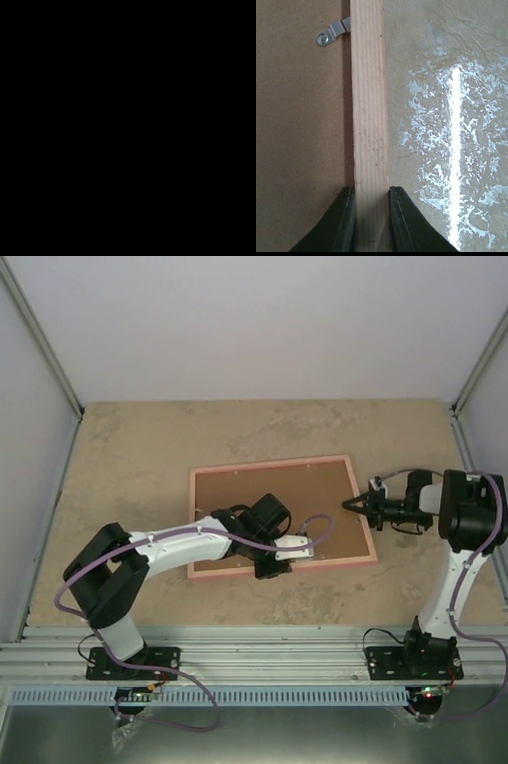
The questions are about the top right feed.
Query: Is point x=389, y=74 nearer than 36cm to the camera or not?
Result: yes
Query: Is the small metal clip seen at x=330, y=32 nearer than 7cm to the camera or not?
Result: no
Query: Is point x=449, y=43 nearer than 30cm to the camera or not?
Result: yes
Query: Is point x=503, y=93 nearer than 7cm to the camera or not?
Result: no
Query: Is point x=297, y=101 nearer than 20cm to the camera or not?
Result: yes
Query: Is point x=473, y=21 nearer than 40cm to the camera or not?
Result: yes
